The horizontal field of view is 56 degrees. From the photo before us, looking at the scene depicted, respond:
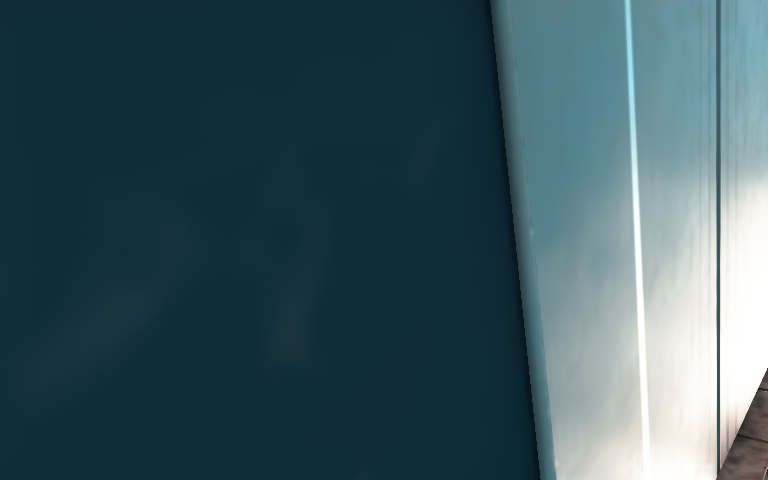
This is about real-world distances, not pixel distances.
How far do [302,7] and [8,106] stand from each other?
10.7 centimetres

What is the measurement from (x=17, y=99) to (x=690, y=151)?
524mm

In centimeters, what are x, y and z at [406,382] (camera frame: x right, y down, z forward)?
(1.0, 6.2, 31.8)

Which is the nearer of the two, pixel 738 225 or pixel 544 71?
pixel 544 71

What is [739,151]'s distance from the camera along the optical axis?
27.75 inches

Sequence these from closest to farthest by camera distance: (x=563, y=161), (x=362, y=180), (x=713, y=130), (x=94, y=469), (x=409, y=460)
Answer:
(x=94, y=469) < (x=362, y=180) < (x=409, y=460) < (x=563, y=161) < (x=713, y=130)

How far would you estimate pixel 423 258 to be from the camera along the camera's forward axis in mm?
319

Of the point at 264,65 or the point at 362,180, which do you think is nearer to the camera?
the point at 264,65

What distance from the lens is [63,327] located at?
0.629 ft

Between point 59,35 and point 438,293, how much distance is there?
19.8 cm

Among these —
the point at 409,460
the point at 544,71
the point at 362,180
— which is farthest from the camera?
the point at 544,71

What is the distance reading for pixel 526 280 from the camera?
1.277 ft

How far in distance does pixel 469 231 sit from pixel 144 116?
0.182 metres

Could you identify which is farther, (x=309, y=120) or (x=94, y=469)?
(x=309, y=120)

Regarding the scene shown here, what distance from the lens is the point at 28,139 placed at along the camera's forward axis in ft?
0.590

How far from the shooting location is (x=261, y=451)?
25.3 centimetres

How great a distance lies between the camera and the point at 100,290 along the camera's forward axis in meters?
0.199

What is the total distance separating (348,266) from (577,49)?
0.204 meters

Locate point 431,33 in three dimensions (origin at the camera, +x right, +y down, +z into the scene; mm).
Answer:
(20, -88, 308)

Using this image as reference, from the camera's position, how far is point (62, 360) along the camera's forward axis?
0.631 feet

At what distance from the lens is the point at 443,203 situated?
1.073 ft

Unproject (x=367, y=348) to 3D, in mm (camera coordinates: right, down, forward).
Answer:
(-7, 44, 294)
